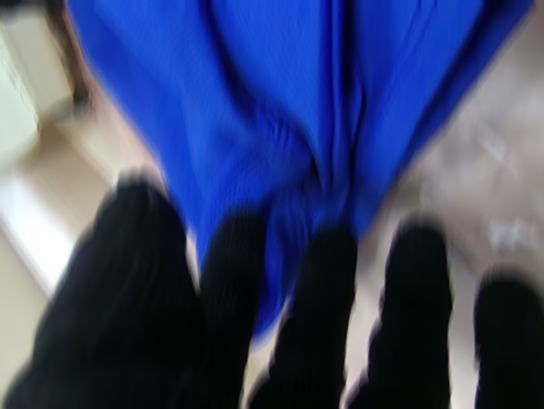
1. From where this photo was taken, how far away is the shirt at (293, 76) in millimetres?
123 millimeters
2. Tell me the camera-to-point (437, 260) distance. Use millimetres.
127 millimeters
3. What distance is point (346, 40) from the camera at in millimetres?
122 millimeters
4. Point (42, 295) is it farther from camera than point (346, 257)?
yep
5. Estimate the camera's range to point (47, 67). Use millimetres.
490 millimeters
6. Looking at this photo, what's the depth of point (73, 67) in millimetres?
505 millimeters
